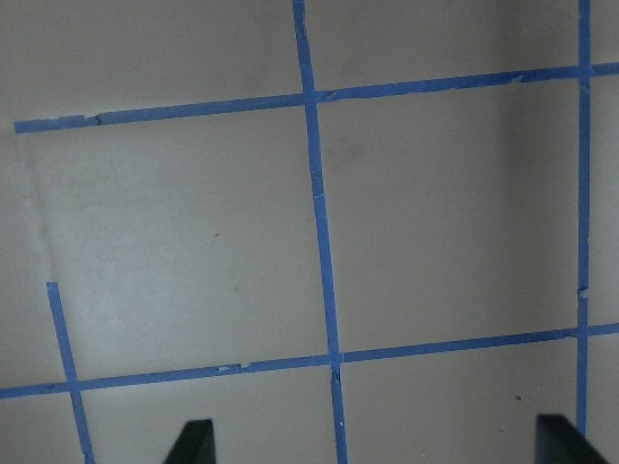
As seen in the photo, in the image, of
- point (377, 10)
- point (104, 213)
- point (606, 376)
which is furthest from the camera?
point (606, 376)

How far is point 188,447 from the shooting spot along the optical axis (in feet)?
0.423

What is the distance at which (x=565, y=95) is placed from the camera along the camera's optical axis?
0.447 meters

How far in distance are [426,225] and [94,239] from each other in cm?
29.6

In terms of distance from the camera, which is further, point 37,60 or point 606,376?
point 606,376

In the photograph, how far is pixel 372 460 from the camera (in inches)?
20.55

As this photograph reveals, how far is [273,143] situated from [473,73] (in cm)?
18.1

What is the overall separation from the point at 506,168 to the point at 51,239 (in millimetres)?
407

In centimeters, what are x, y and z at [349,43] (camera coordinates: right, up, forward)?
(3.3, 15.7, 43.8)

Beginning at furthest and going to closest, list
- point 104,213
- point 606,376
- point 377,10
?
point 606,376 > point 104,213 > point 377,10

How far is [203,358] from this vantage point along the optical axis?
496 millimetres

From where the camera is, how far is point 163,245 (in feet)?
1.552

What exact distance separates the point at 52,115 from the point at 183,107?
4.30 inches

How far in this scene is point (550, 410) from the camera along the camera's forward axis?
51.2 cm

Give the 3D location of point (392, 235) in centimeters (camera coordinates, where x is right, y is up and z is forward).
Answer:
(7.5, -0.3, 47.3)

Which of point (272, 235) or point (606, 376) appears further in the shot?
point (606, 376)

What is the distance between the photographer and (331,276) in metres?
0.480

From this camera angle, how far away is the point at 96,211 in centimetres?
46.6

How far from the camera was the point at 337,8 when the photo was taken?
432 millimetres

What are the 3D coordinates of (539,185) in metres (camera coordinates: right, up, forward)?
(0.207, 0.042, 0.464)

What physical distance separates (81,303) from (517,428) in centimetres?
43.8

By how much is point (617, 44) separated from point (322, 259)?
0.314m

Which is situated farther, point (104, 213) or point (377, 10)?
point (104, 213)
